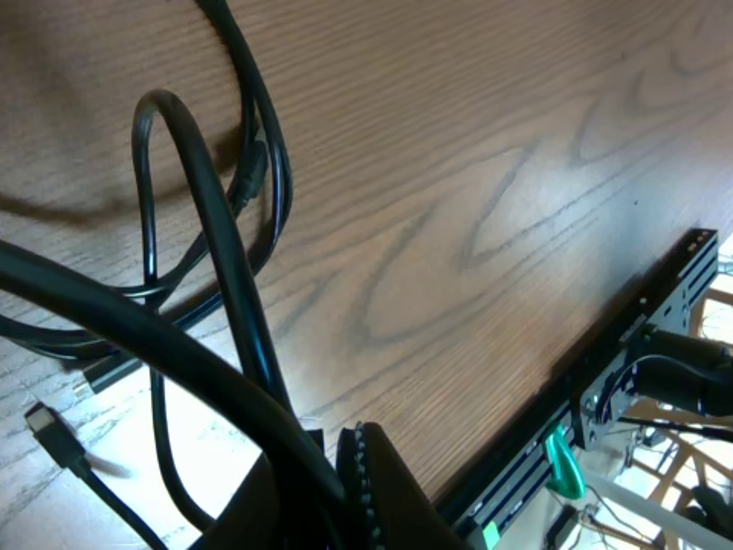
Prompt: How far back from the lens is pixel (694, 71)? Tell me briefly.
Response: Close to 50.2cm.

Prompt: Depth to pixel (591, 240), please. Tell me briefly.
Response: About 43.7cm.

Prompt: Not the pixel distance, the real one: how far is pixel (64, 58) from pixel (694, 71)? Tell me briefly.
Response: Close to 55.4cm.

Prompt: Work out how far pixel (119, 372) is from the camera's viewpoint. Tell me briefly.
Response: Roughly 20.2cm from the viewpoint.

